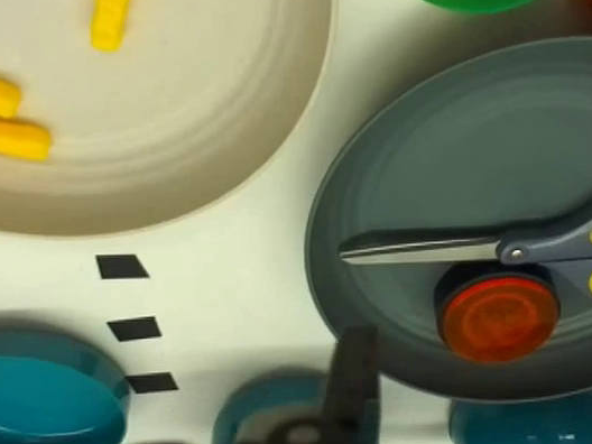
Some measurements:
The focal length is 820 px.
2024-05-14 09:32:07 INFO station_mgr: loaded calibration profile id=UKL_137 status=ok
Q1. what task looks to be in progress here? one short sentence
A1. It looks like small items are being sorted or placed into dishes, though the exact task isn't clear.

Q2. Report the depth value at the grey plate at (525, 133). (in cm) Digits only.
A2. 40.0

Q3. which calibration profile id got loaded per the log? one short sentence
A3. The loaded calibration profile id is UKL_137.

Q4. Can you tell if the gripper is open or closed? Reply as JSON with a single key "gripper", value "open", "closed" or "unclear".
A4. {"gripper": "unclear"}

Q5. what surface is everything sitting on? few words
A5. A white tabletop or similar surface

